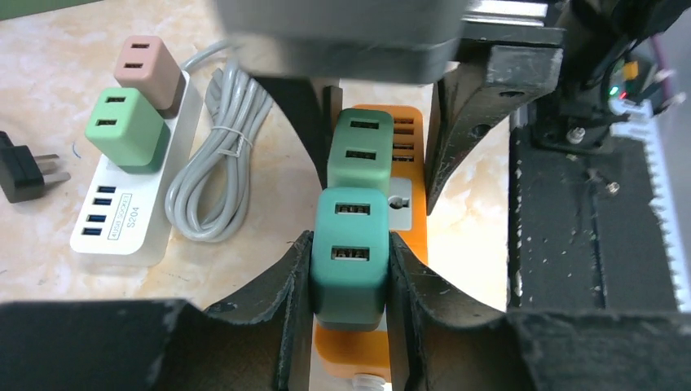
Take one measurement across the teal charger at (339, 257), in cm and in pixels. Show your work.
Actual size ≈ 2.5 cm
Opposite edges: (311, 256), (387, 261)
Size in pixels = sqrt((387 - 311)^2 + (261 - 256)^2) = 76 px
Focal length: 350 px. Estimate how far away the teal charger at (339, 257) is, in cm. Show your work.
Distance from the camera = focal length * actual size / size in pixels = 350 * 2.5 / 76 = 11.5 cm
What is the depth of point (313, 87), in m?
0.12
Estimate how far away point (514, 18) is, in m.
0.10
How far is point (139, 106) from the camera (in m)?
0.22
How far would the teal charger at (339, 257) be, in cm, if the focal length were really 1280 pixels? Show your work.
Distance from the camera = focal length * actual size / size in pixels = 1280 * 2.5 / 76 = 42.1 cm
